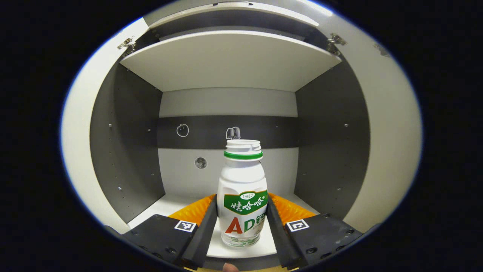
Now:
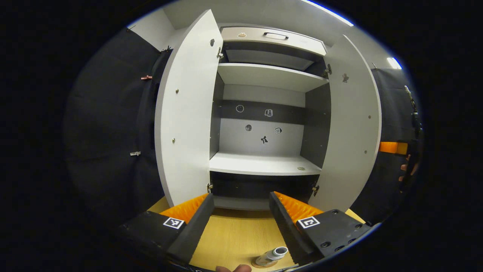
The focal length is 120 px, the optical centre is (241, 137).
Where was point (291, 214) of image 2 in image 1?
on the gripper
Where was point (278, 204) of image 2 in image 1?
on the gripper
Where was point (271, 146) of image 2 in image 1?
hidden
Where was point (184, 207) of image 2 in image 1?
on the gripper
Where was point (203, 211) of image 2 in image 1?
on the gripper
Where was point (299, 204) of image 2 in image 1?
on the gripper
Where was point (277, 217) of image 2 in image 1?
on the gripper
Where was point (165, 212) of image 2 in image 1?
on the gripper
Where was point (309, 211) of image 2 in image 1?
on the gripper
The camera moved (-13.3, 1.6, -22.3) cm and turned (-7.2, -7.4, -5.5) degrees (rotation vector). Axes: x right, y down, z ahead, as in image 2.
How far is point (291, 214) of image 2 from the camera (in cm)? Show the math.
Match in image 1: it moves with the camera, so can't triangulate
Estimated depth ≈ 8.2 cm
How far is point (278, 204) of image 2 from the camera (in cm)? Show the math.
Match in image 1: it moves with the camera, so can't triangulate
Estimated depth ≈ 10.6 cm
